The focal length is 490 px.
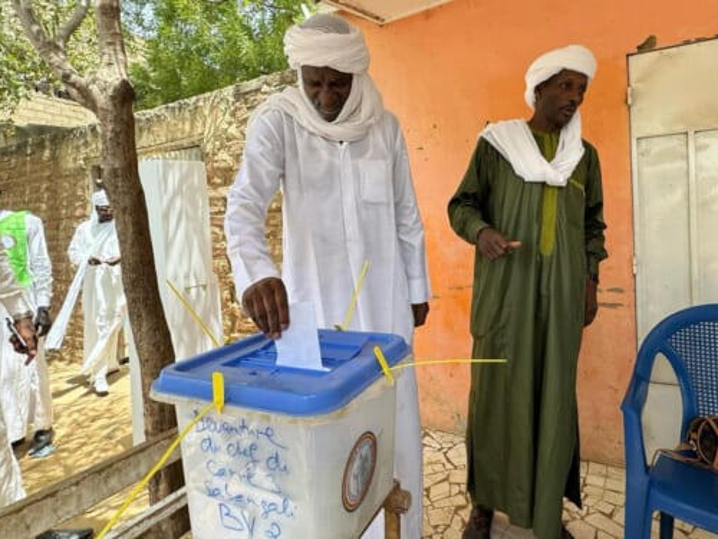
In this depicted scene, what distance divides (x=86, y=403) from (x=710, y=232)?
5.25 m

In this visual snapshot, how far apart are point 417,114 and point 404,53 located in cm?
39

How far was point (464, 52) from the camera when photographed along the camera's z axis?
2.85 meters

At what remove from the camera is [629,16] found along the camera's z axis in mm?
2325

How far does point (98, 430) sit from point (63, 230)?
12.1 ft

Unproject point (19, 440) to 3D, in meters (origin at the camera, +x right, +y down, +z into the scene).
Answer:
(-2.50, 1.27, 3.87)

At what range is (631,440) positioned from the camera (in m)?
1.56

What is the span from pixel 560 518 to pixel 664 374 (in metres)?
1.07

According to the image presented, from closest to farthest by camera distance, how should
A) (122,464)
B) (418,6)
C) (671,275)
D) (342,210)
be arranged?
(122,464), (342,210), (671,275), (418,6)

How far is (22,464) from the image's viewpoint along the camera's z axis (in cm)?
358

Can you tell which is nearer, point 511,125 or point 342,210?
point 342,210

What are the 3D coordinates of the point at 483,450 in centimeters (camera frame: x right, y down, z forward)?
(52, 75, 202)

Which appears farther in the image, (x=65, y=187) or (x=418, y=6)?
(x=65, y=187)

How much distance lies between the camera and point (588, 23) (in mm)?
2437

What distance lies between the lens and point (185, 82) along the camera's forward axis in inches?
360

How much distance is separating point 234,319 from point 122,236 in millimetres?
3377

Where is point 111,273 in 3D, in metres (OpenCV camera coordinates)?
(-2.48, 0.04, 5.19)

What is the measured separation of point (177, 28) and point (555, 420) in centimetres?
943

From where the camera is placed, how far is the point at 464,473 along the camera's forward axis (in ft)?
8.85

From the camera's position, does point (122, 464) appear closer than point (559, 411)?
Yes

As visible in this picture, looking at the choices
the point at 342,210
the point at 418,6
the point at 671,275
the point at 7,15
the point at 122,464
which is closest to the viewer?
the point at 122,464

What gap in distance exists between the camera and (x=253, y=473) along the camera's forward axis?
84 centimetres

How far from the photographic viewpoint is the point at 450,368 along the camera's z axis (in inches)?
122
